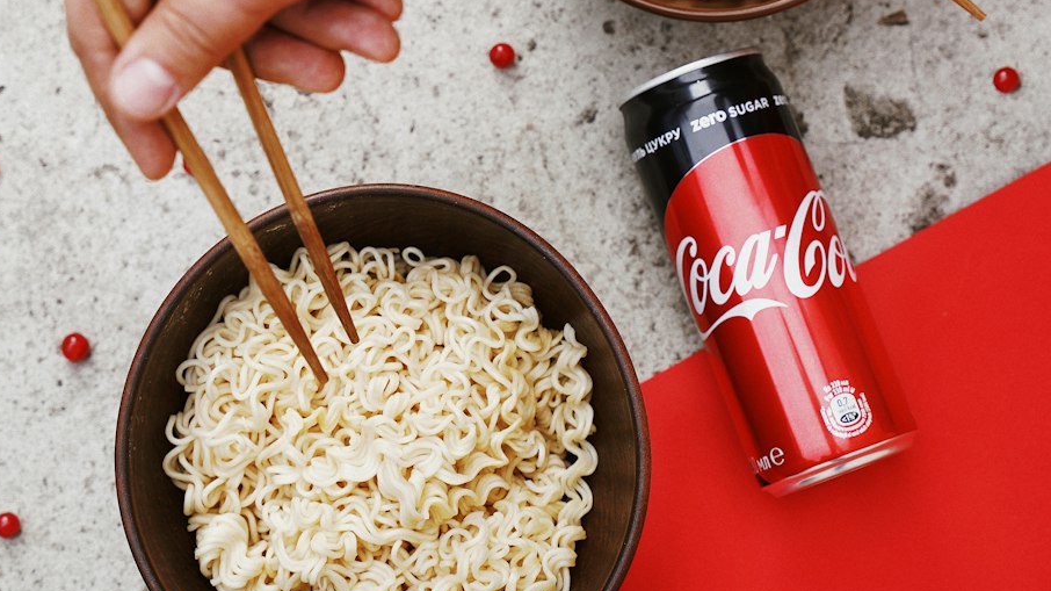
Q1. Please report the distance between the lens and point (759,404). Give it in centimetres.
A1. Close to 61.2 centimetres.

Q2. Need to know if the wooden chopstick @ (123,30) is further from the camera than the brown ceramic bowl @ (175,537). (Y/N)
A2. N

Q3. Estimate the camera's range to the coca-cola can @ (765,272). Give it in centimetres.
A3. Looks like 61.1 centimetres.

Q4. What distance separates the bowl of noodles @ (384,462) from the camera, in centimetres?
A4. About 58.6 centimetres.

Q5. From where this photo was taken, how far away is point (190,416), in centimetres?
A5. Roughly 61.8 centimetres.

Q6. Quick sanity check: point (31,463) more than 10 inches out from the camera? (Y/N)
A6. Y

